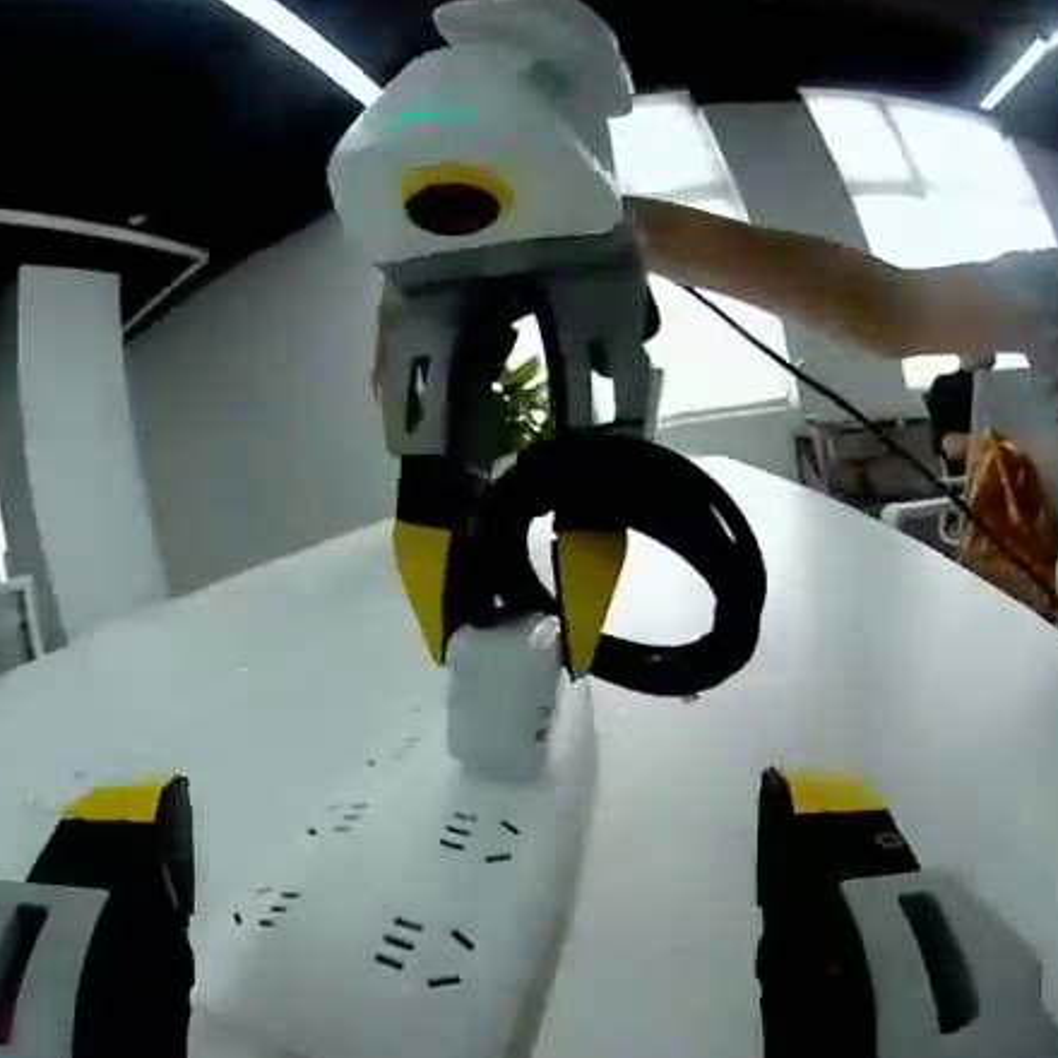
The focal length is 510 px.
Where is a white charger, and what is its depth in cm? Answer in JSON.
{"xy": [503, 698], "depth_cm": 16.1}
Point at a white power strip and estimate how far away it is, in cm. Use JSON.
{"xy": [393, 917], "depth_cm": 10.5}
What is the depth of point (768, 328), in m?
1.934
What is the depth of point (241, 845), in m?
0.180
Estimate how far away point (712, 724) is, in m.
0.207
